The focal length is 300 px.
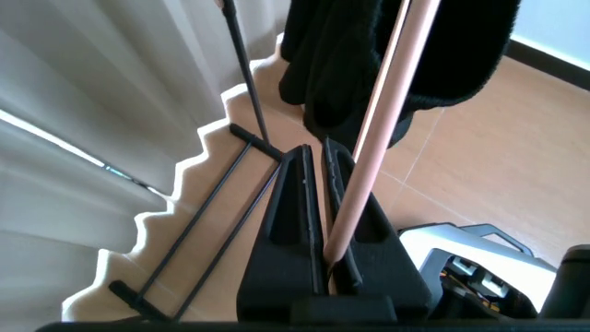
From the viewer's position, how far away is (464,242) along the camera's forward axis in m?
0.906

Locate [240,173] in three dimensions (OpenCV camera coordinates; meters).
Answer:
(-0.223, 0.028, 1.299)

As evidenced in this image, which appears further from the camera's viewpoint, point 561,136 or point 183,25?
point 561,136

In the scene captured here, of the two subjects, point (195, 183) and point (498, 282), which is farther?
point (195, 183)

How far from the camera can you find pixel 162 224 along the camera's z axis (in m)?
1.246

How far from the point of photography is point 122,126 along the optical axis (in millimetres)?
927

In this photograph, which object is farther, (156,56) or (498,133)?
(498,133)

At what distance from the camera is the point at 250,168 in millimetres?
1304

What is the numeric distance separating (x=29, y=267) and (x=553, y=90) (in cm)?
207.0

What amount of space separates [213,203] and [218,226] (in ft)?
0.333

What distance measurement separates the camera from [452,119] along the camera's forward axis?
4.340 ft

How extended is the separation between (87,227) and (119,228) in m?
0.138

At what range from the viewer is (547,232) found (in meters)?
1.141

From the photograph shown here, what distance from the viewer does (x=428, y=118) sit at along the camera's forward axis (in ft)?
4.364

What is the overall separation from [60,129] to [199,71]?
451mm

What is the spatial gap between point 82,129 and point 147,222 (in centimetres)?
55.9

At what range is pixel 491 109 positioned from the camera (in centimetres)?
132.9

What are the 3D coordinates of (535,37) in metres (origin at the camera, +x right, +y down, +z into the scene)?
(1.089, -0.582, 1.343)

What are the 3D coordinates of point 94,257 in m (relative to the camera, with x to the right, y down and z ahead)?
(-0.710, 0.326, 1.081)

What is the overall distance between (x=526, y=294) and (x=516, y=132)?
0.714 m

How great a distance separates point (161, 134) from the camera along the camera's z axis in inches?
42.89
